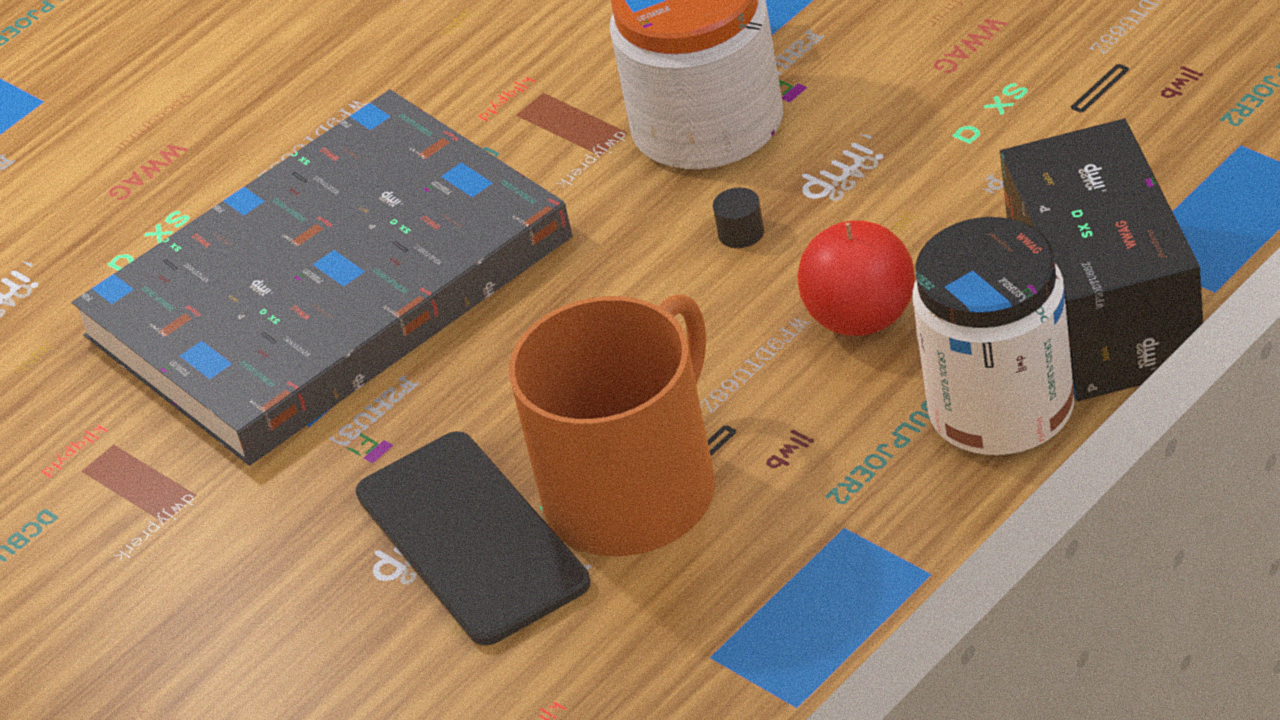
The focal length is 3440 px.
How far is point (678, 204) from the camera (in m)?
1.94
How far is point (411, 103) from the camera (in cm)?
200.2
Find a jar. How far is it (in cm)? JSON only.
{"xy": [993, 336], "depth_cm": 170.1}
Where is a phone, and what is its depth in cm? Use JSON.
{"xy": [472, 538], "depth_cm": 176.8}
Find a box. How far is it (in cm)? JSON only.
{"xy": [1108, 252], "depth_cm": 175.2}
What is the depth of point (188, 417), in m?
1.88
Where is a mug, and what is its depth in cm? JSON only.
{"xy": [628, 455], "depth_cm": 170.5}
